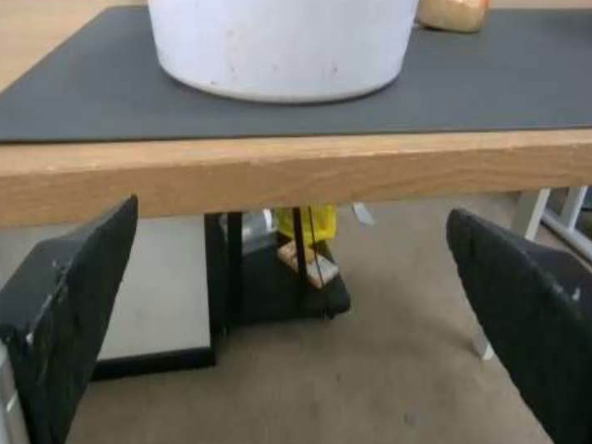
[request] Tell me how far into the scene the bowl at [284, 6] sits, measured from the camera. Answer in a sentence.
[reply] It's 23.6 centimetres away.
[request] Now find how far the bowl at [284, 6] is from the point at [59, 315]. Answer in a sentence.
[reply] My estimate is 19.3 centimetres.
[request] Which of these two is further from the camera: the point at [363, 237], the point at [75, 358]? Answer in a sentence.
[reply] The point at [363, 237] is further.
[request] Going by depth from the camera, is the point at [537, 1] the nearer one relative to the point at [353, 329]? (yes/no)
[reply] yes
[request] depth of the point at [501, 425]
Answer in a sentence.
[reply] The point at [501, 425] sits about 108.6 centimetres away.
